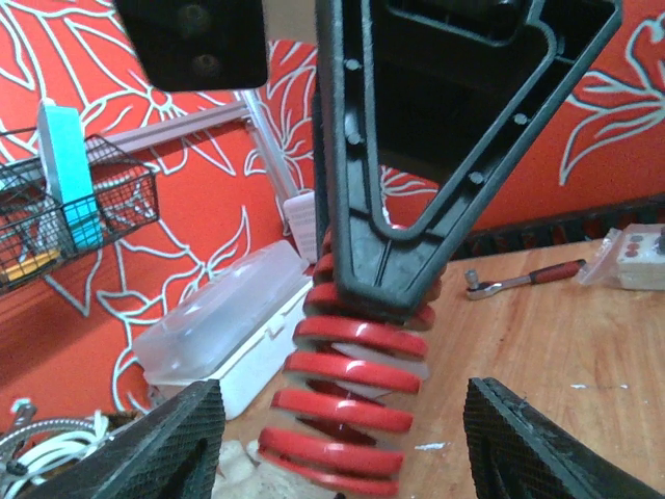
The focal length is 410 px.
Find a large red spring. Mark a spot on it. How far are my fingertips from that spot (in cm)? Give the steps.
Where the fingertips would meet: pixel (342, 396), depth ≈ 9.5 cm
Large red spring: pixel (343, 456), depth ≈ 6.8 cm
Forward = object depth - fingertip depth = 6.8 - 9.5 = -2.7 cm
Right of the fingertips ≈ 0.0 cm
Down from the fingertips ≈ 0.1 cm
Straight-line distance = √(forward² + right² + down²) = √((-2.7)² + 0.0² + 0.1²) = 2.7 cm
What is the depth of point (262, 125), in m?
0.852
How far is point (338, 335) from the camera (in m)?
0.075
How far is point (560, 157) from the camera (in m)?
0.625
